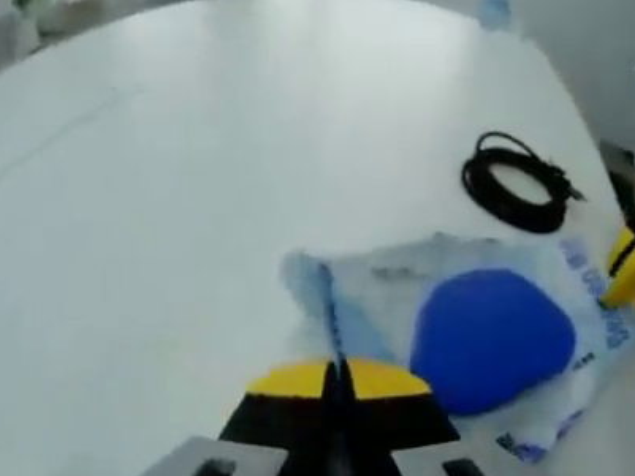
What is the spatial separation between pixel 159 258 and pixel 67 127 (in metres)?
0.243

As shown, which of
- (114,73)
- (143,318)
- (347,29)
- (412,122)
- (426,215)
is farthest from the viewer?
(347,29)

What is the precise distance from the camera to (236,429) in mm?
69

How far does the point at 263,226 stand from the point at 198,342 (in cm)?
8.2

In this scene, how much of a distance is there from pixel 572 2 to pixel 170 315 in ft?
7.529

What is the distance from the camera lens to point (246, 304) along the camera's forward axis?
165 mm

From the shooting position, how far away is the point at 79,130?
0.271 m

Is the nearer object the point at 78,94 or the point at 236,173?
the point at 236,173

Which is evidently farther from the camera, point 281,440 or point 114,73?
point 114,73

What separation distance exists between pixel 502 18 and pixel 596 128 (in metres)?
1.182

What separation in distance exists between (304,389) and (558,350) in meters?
0.142

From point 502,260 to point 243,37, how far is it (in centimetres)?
55.1

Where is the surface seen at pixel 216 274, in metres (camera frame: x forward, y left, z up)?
(0.176, 0.055, -0.020)

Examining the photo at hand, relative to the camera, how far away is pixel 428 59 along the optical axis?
0.508 metres

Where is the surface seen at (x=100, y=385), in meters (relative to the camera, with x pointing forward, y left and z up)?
(0.124, 0.103, -0.071)

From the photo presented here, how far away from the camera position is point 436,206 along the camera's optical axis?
9.05 inches

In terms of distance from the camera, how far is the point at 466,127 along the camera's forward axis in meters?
0.328

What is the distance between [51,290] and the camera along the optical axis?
15.2 cm

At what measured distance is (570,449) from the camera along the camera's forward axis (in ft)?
0.360

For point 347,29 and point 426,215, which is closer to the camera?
point 426,215

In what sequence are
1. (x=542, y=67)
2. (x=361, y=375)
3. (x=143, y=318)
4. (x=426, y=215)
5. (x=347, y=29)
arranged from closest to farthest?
1. (x=361, y=375)
2. (x=143, y=318)
3. (x=426, y=215)
4. (x=347, y=29)
5. (x=542, y=67)

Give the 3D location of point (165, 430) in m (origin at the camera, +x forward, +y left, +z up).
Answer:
(0.116, 0.066, -0.084)

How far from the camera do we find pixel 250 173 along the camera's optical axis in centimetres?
23.8
